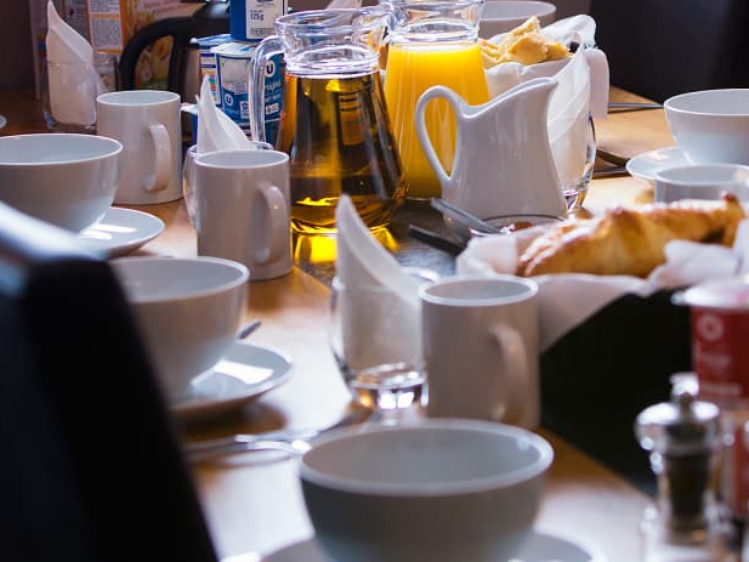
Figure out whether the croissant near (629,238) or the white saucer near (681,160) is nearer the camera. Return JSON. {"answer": "croissant"}
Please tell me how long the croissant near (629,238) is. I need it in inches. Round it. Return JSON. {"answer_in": 5}
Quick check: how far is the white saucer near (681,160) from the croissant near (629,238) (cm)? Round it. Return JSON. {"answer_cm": 50}
